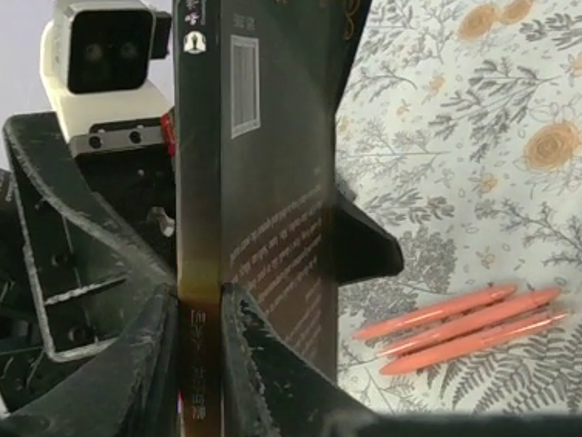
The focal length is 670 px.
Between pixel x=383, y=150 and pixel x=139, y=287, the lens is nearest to pixel x=139, y=287.
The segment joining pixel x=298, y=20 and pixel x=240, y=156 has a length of 59 mm.
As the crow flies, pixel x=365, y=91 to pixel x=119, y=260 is 538 mm.
